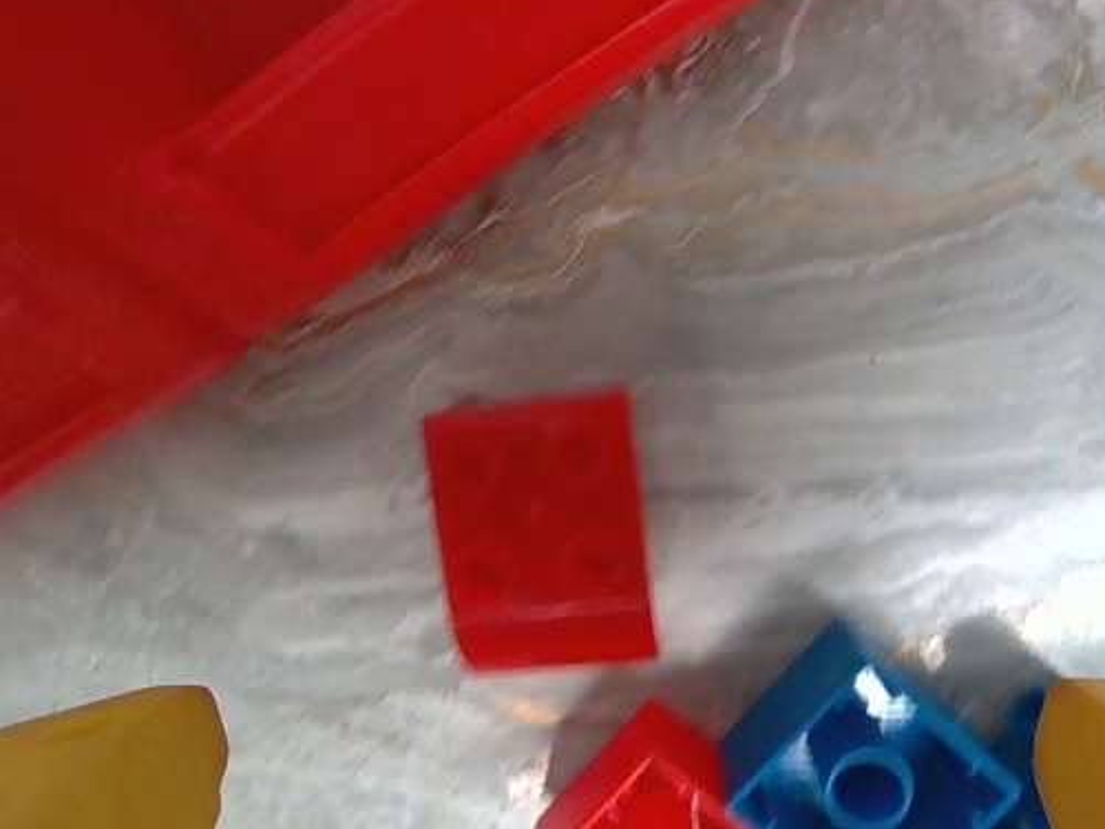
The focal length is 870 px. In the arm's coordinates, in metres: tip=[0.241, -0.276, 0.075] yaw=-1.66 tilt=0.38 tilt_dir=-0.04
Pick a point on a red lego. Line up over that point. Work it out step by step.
Red lego: at (535, 480)
Where the gripper would land: (629, 618)
Error right in the image ≈ -0.013 m
Error up in the image ≈ 0.022 m
Image right, in the arm's axes = (cos(yaw), sin(yaw)) = (cos(-1.66), sin(-1.66)) = (-0.089, -0.996)
Image up, in the arm's axes = (-sin(yaw), cos(yaw)) = (0.996, -0.089)
Move = error right × image right + error up × image up = -0.013 × (-0.089, -0.996) + 0.022 × (0.996, -0.089) = (0.023, 0.011) m
Target = tip + move = (0.241, -0.276) + (0.023, 0.011) = (0.264, -0.265) m
Distance to move = √(0.023² + 0.011²) = 0.025 m
Lined up before the move (within 0.02 m)? 0.025 ≥ 0.02, so no
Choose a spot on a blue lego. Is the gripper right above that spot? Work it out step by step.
Blue lego: at (849, 768)
Where the gripper would land: (629, 618)
Error right in the image ≈ 0.034 m
Error up in the image ≈ -0.023 m
Image right, in the arm's axes = (cos(yaw), sin(yaw)) = (cos(-1.66), sin(-1.66)) = (-0.089, -0.996)
Image up, in the arm's axes = (-sin(yaw), cos(yaw)) = (0.996, -0.089)
Move = error right × image right + error up × image up = 0.034 × (-0.089, -0.996) + (-0.023) × (0.996, -0.089) = (-0.026, -0.032) m
Target = tip + move = (0.241, -0.276) + (-0.026, -0.032) = (0.215, -0.308) m
Distance to move = √((-0.026)² + (-0.032)²) = 0.041 m
Lined up (within 0.02 m)? 0.041 ≥ 0.02, so no
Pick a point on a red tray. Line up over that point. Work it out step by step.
Red tray: at (186, 96)
Where the gripper would land: (629, 618)
Error right in the image ≈ -0.060 m
Error up in the image ≈ 0.076 m
Image right, in the arm's axes = (cos(yaw), sin(yaw)) = (cos(-1.66), sin(-1.66)) = (-0.089, -0.996)
Image up, in the arm's axes = (-sin(yaw), cos(yaw)) = (0.996, -0.089)
Move = error right × image right + error up × image up = -0.060 × (-0.089, -0.996) + 0.076 × (0.996, -0.089) = (0.081, 0.053) m
Target = tip + move = (0.241, -0.276) + (0.081, 0.053) = (0.322, -0.223) m
Distance to move = √(0.081² + 0.053²) = 0.097 m
Lined up before the move (within 0.02 m)? 0.097 ≥ 0.02, so no
